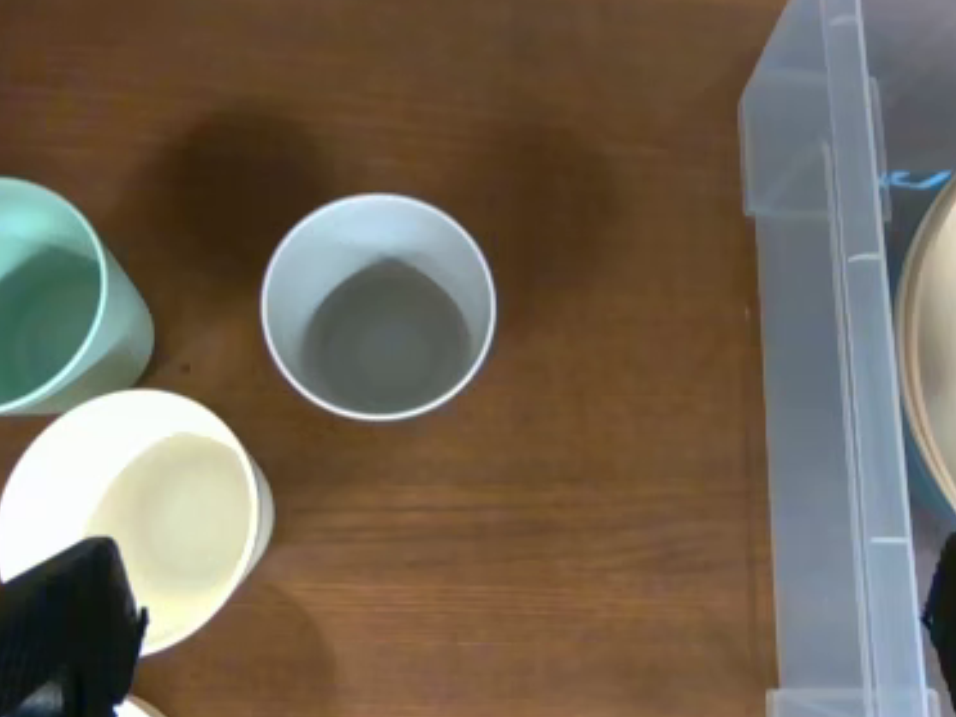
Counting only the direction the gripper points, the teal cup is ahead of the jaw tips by 21.8 cm.
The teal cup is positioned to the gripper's left.
